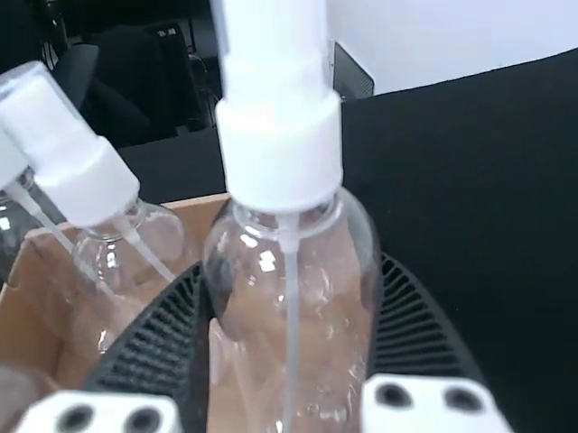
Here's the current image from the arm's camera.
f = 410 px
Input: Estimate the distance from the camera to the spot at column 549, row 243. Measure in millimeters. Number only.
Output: 241
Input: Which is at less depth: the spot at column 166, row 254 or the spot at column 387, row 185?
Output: spot at column 166, row 254
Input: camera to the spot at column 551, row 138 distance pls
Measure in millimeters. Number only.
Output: 298
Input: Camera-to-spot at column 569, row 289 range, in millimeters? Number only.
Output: 220
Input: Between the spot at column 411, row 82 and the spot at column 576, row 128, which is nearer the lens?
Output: spot at column 576, row 128
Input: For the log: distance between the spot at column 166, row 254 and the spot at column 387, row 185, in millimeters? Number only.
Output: 187
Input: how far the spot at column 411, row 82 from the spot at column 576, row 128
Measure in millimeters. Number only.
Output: 581
